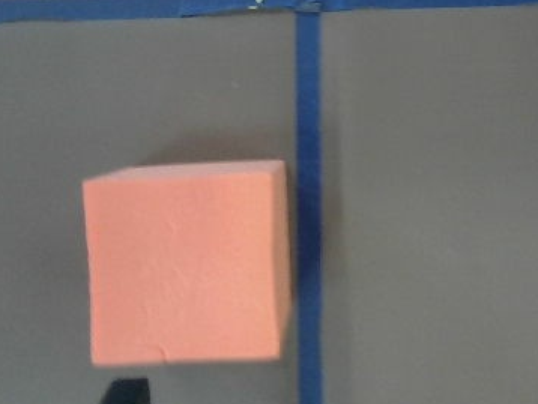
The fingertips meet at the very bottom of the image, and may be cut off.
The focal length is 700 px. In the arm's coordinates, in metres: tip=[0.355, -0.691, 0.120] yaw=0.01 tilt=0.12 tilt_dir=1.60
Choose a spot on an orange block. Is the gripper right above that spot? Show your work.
Orange block: at (188, 236)
Spot straight below the gripper: (340, 289)
Gap right in the image ≈ -0.049 m
Gap up in the image ≈ 0.029 m
Image right, in the arm's axes = (cos(yaw), sin(yaw)) = (cos(0.01), sin(0.01)) = (1.000, 0.010)
Image up, in the arm's axes = (-sin(yaw), cos(yaw)) = (-0.010, 1.000)
Move = gap right × image right + gap up × image up = -0.049 × (1.000, 0.010) + 0.029 × (-0.010, 1.000) = (-0.049, 0.029) m
Target = tip + move = (0.355, -0.691) + (-0.049, 0.029) = (0.306, -0.662) m
Distance to move = √((-0.049)² + 0.029²) = 0.057 m
Lined up (within 0.02 m)? 0.057 ≥ 0.02, so no
